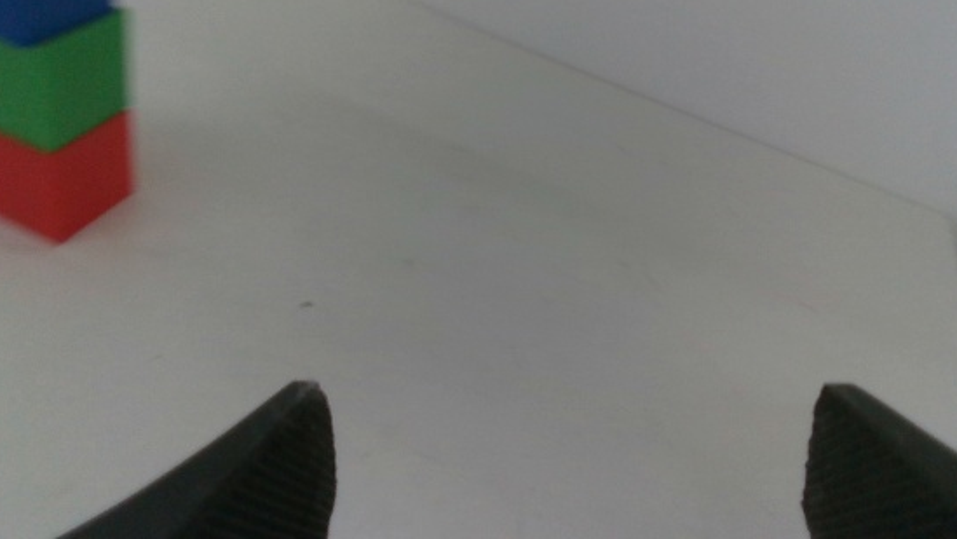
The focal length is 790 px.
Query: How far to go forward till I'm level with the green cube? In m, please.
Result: Approx. 0.220 m
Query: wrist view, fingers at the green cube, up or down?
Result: Up
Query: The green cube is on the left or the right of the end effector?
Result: Left
